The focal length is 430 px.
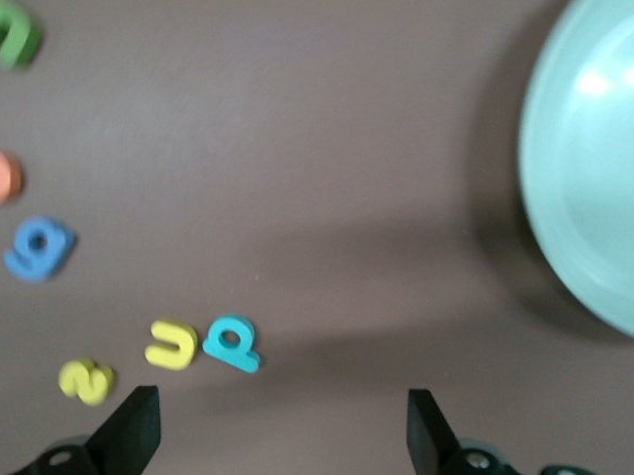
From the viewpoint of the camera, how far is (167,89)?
0.714 feet

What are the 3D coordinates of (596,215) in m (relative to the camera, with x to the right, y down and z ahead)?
(0.144, -0.011, 0.218)

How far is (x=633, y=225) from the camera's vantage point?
219 millimetres

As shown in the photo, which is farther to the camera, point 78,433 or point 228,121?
point 78,433

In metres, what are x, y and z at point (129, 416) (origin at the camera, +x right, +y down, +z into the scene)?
(-0.055, 0.053, 0.124)

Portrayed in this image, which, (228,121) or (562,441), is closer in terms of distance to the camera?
(228,121)

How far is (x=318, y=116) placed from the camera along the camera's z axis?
0.721ft

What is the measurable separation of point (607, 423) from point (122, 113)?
1.047 ft

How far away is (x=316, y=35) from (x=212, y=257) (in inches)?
4.98

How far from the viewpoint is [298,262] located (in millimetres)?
229

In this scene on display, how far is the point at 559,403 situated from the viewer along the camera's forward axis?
240mm

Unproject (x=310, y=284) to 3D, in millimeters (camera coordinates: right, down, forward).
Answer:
(-3, 26, 231)

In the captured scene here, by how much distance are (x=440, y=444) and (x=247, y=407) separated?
0.496 ft

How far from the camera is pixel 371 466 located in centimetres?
24.5

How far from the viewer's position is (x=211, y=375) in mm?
238

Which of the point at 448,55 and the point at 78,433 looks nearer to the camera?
the point at 448,55

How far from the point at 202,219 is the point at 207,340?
65mm

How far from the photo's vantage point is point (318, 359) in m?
0.237

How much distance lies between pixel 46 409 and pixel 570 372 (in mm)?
300

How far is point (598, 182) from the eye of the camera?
0.216 metres
